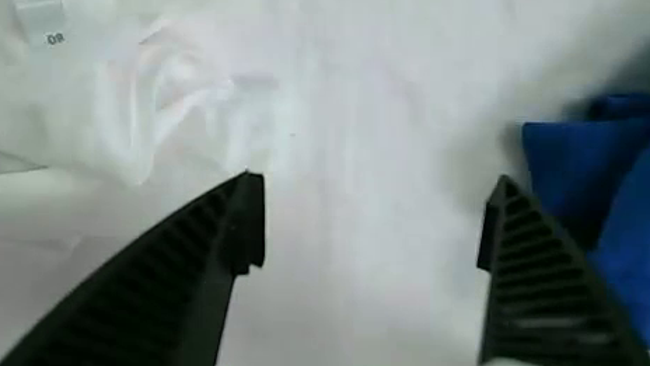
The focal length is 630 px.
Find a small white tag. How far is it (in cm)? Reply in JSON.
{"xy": [41, 13], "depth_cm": 18.8}
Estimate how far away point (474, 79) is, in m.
0.213
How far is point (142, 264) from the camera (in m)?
0.102
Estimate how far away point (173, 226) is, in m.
0.113
